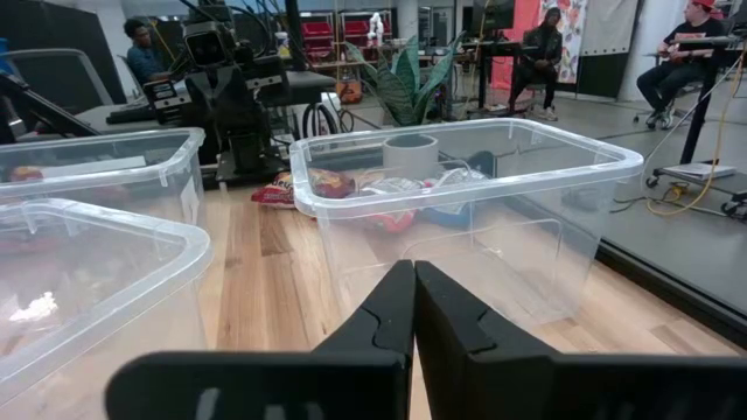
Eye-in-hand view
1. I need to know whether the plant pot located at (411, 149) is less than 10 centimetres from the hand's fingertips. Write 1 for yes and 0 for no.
0
